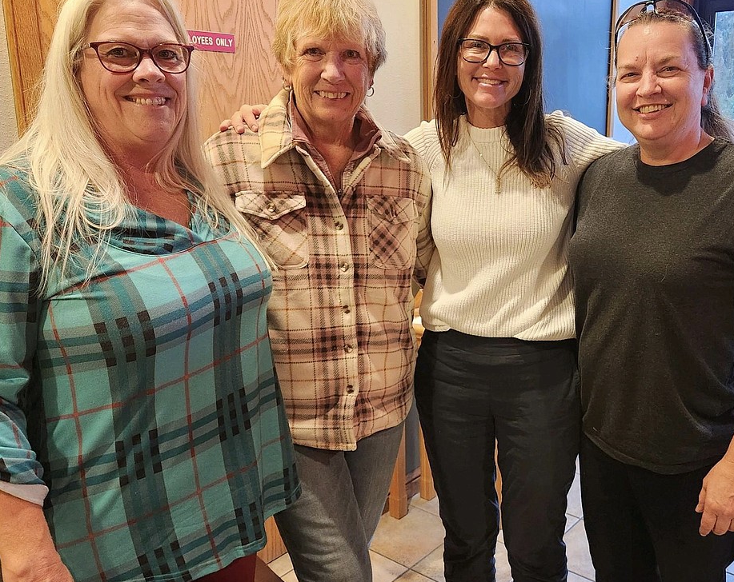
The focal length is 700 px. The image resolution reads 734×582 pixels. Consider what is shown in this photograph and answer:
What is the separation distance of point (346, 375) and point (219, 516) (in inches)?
15.0

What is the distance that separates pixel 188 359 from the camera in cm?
103

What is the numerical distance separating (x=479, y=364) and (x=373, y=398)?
25cm

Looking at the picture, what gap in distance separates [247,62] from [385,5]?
0.58 meters

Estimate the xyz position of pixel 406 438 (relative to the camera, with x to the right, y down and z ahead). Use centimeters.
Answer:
(16, 59, 277)

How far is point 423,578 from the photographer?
226 cm

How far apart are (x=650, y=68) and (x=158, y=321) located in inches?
38.7

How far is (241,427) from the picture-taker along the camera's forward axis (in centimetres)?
113

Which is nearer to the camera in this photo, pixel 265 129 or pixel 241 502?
pixel 241 502

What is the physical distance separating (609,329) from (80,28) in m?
1.04

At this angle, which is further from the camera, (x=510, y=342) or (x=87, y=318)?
(x=510, y=342)

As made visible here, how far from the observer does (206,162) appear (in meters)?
1.23

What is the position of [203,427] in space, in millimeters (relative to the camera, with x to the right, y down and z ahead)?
(-250, 209, 1070)

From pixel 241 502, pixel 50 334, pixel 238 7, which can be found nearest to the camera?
pixel 50 334

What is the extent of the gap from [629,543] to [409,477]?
56.3 inches

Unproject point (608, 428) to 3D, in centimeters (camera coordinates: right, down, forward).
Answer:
(48, 27, 137)

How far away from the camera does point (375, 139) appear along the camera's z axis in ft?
4.72

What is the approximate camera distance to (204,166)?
122 centimetres

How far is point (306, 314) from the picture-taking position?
134cm

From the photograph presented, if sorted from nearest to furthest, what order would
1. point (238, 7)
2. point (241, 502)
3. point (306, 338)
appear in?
1. point (241, 502)
2. point (306, 338)
3. point (238, 7)

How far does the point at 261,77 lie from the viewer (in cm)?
218

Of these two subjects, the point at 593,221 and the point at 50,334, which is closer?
the point at 50,334

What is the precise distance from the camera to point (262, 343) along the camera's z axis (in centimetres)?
118
